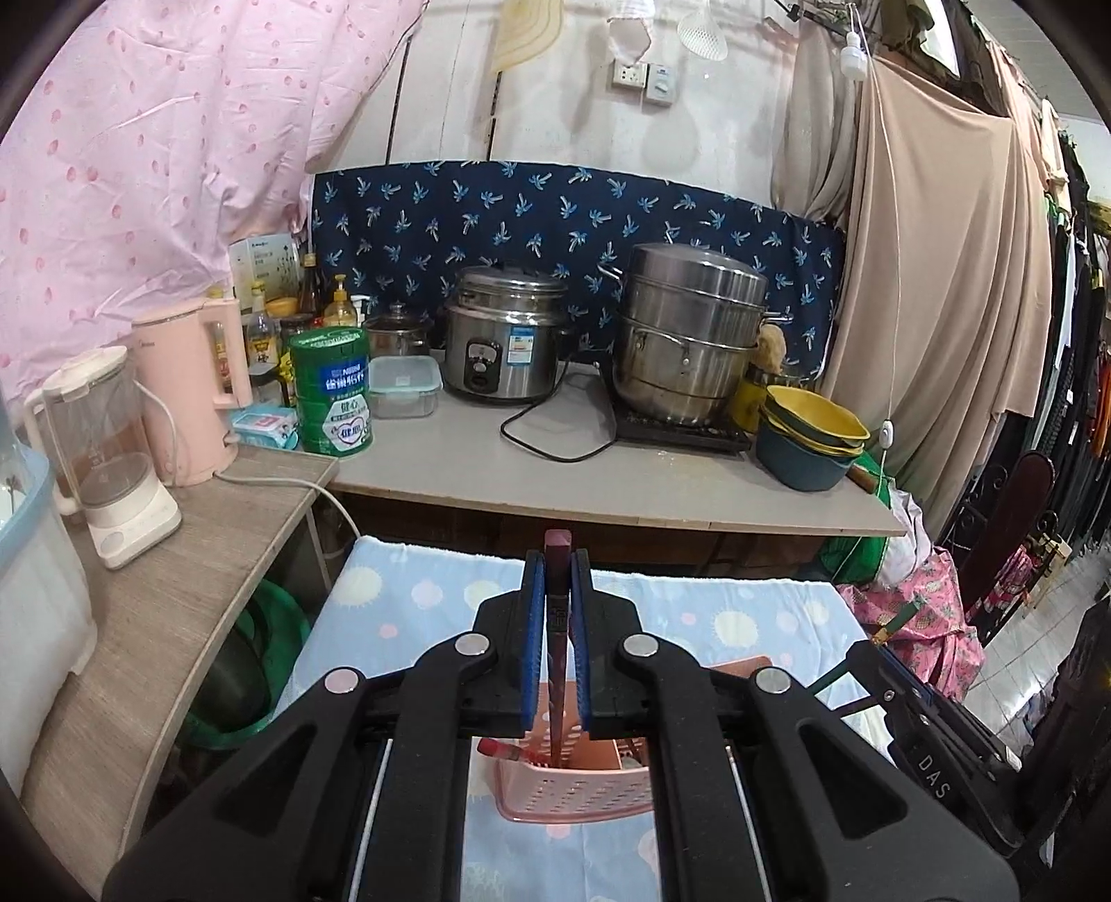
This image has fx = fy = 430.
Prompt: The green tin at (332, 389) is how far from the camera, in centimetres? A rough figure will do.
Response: 56 cm.

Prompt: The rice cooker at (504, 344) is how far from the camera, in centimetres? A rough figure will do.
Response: 79 cm.

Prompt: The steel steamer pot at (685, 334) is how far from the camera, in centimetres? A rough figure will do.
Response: 70 cm.

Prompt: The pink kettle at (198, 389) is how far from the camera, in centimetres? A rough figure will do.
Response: 42 cm.

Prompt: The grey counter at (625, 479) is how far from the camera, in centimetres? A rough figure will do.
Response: 69 cm.

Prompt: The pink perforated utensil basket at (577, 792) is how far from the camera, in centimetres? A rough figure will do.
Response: 20 cm.

